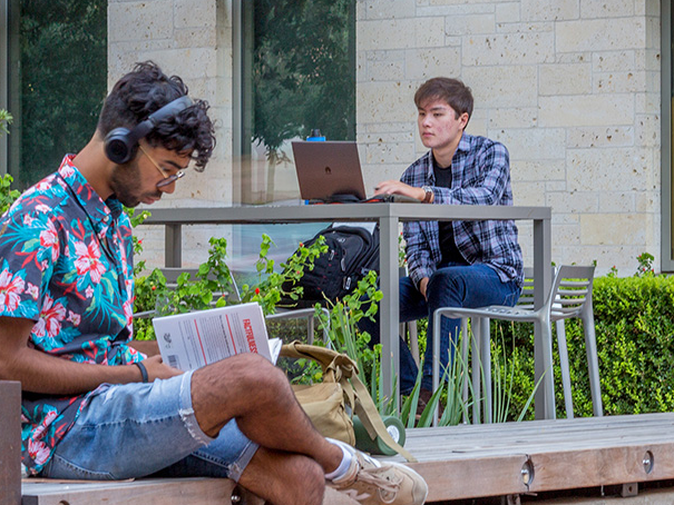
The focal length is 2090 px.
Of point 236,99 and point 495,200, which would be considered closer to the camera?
point 495,200

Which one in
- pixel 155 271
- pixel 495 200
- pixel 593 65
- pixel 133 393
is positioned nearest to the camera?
pixel 133 393

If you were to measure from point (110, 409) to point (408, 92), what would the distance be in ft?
34.2

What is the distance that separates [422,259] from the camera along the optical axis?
31.6 feet

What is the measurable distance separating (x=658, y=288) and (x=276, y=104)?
5236 mm

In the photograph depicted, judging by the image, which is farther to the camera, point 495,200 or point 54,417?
point 495,200

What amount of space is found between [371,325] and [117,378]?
4.67 meters

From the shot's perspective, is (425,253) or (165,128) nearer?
(165,128)

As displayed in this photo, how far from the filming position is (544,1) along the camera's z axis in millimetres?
14337

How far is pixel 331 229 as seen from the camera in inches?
373

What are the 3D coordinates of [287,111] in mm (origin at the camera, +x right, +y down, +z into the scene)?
(-368, -1059, 15692)

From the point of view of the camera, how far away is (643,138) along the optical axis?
14.1 meters

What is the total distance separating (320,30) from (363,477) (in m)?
11.2

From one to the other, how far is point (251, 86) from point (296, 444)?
453 inches

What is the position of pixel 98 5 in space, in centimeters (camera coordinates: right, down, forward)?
(-188, -195, 1642)

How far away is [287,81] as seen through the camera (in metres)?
15.7

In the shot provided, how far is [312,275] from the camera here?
929cm

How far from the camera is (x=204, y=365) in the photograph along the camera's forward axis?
15.3 ft

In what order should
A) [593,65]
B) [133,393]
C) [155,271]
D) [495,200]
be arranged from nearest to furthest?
1. [133,393]
2. [155,271]
3. [495,200]
4. [593,65]

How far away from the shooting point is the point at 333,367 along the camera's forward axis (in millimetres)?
4912

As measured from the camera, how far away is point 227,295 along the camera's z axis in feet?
25.1

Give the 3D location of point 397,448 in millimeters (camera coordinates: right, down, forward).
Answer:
(140, 457, 4875)

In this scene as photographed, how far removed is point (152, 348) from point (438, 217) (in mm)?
3516
